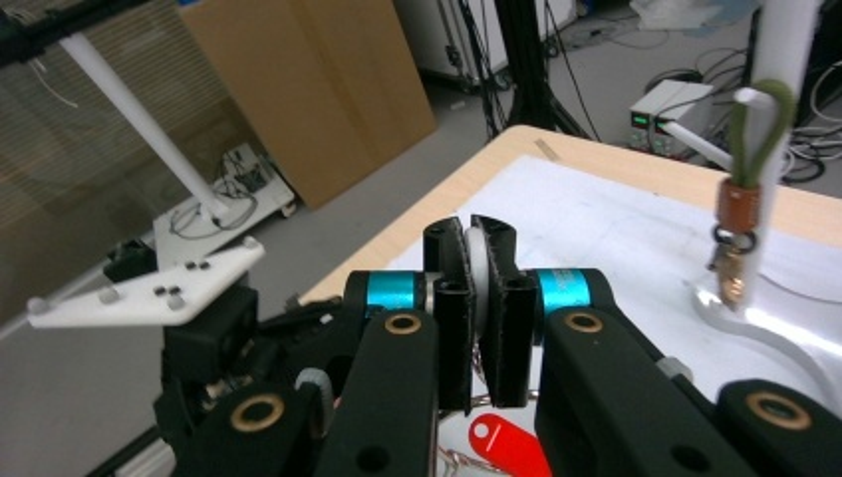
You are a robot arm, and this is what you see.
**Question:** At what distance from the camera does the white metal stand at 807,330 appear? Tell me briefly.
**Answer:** 12 inches, roughly.

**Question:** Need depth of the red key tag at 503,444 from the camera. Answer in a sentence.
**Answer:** Its depth is about 13 inches.

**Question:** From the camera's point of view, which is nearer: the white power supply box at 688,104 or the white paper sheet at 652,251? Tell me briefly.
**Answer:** The white paper sheet, by the look of it.

